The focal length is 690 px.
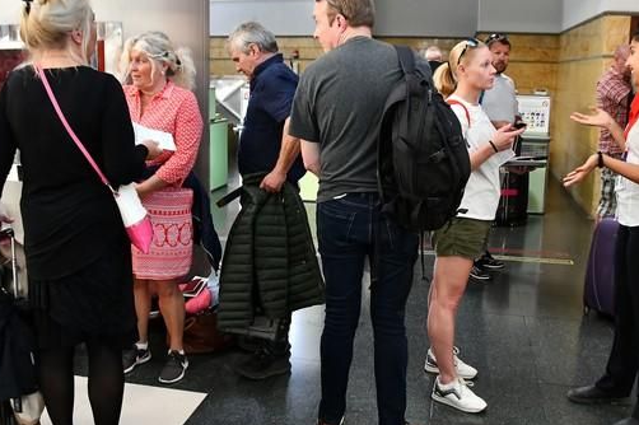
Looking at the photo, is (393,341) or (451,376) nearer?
(393,341)

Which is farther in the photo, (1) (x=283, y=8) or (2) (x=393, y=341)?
(1) (x=283, y=8)

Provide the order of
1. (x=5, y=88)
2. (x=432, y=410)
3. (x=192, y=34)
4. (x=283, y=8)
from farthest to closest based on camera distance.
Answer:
(x=283, y=8) > (x=192, y=34) > (x=432, y=410) > (x=5, y=88)

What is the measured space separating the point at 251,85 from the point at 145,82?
446mm

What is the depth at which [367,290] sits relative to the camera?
14.6 feet

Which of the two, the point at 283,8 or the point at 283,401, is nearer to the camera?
the point at 283,401

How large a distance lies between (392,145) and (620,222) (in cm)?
104

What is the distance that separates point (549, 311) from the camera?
4105 millimetres

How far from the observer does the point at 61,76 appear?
6.29 ft

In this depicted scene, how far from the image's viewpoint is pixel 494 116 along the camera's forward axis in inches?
177

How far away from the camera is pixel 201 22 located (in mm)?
3657

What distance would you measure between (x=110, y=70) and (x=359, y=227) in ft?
5.51

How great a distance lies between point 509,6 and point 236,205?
207 inches

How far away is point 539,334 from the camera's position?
3713mm

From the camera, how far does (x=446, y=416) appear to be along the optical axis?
2742mm

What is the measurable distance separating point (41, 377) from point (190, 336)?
1210mm

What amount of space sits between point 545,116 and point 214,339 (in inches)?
209

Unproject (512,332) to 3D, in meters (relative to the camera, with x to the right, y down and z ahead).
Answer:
(1.03, 0.64, 3.72)

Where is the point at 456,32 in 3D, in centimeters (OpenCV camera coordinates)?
(213, -280, 1072)

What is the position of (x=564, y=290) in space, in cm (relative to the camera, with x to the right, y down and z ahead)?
(160, 51, 452)

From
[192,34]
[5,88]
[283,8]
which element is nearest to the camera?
[5,88]

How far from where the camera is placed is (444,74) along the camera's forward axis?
9.86 feet

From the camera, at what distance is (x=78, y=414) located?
272 centimetres
